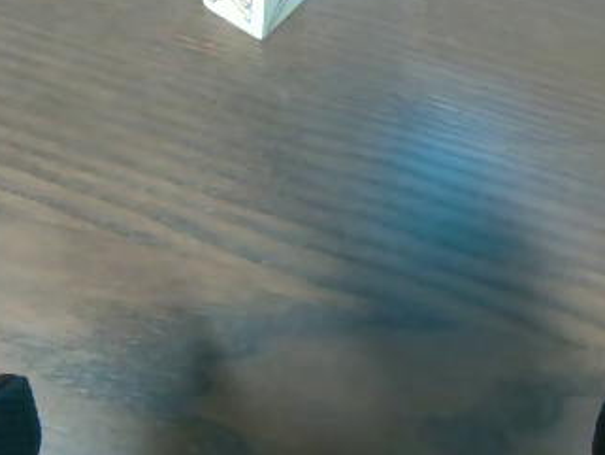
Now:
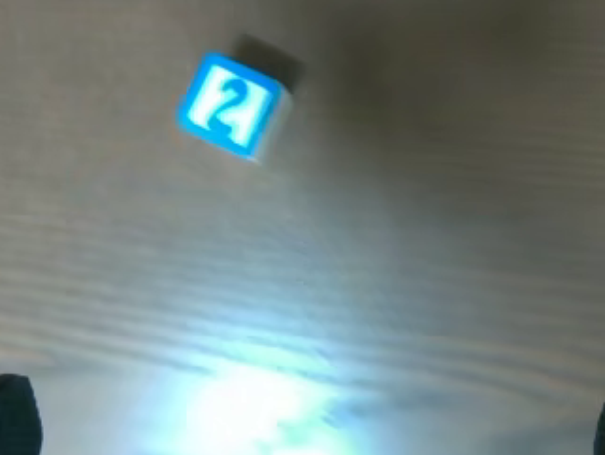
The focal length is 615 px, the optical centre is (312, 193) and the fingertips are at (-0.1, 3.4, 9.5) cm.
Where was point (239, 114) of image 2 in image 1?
out of view
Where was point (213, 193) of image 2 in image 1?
[203, 55]
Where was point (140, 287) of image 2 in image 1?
[87, 130]
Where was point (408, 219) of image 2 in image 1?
[411, 121]
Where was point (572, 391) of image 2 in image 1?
[591, 334]
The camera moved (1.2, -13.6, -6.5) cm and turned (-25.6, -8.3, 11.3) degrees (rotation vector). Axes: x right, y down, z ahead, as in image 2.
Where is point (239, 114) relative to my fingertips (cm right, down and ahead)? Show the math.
In image 1: out of view, so can't triangulate
Depth ≈ 21.9 cm
Right of the camera = (x - centre x) · depth / focal length = (239 - 312) · 21.9 / 615 = -2.6 cm
Down from the camera = (y - centre y) · depth / focal length = (114 - 193) · 21.9 / 615 = -2.8 cm
Offset = (right, down, depth) - fingertips = (-2.6, -2.8, 21.9) - (-0.1, 3.4, 9.5) = (-2.5, -6.2, 12.4) cm
Between the fingers? no
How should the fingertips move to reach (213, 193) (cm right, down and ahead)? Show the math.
In image 1: (203, 55)
Lens distortion: small
With the camera's turn undone = (203, 55) rotated by (25.6, 8.3, -11.3) degrees = (219, -260)
Shift in y = -260 - 193 = -453 px
Pixels from centre = -260 - 193 = -453 px
Depth = (focal length · move down - pixels from centre · move ahead) / shift = (615 · (-13.6) - (-453) · (-6.5)) / (-453) = (-8364 - 2944.5) / (-453) = -11308.5 / (-453) = 25.0 cm
Right of the camera = (x - centre x) · depth / focal length = (213 - 312) · 25.0 / 615 = -4.0 cm
Down from the camera = (y - centre y) · depth / focal length = (193 - 193) · 25.0 / 615 = 0.0 cm
Offset = (right, down, depth) - fingertips = (-4.0, 0.0, 25.0) - (-0.1, 3.4, 9.5) = (-3.9, -3.4, 15.5) cm
Between the fingers? no
